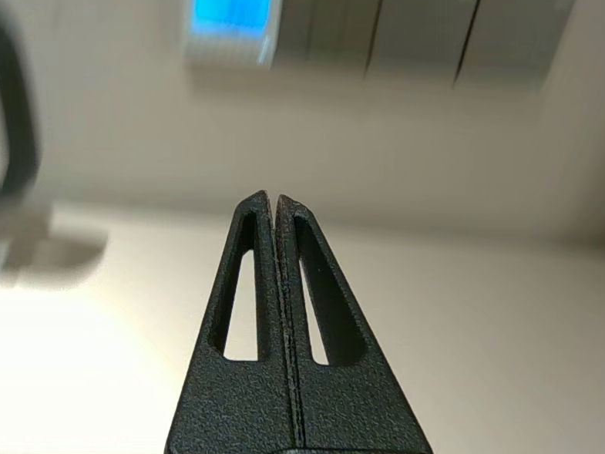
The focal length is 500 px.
What's the range from the camera to the spot at pixel (92, 223) in cm? A rough figure will do.
Answer:
48 centimeters
Do you think the spot at pixel (418, 364) or the spot at pixel (495, 114) is closer to the camera?
Answer:
the spot at pixel (418, 364)
From this vantage point, how far off is the spot at pixel (343, 42) in cm? A rough figure will do.
Answer:
45 centimeters
